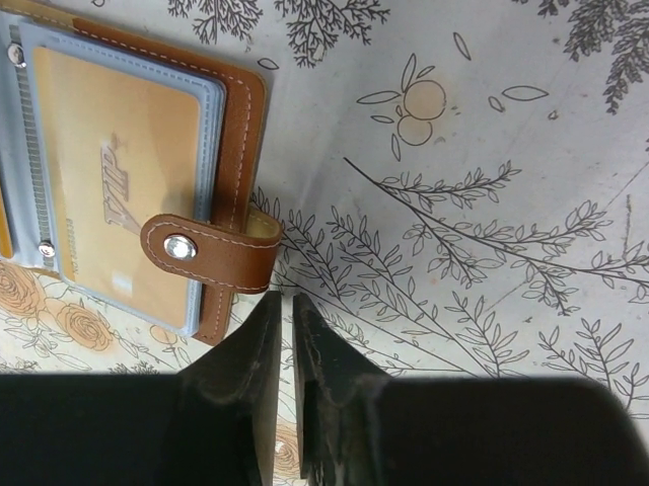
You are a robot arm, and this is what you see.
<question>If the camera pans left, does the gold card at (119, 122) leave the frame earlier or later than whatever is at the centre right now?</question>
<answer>later</answer>
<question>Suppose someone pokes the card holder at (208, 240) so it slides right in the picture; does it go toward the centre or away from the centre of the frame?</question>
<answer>toward the centre</answer>
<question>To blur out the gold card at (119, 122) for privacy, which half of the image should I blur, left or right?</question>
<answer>left</answer>
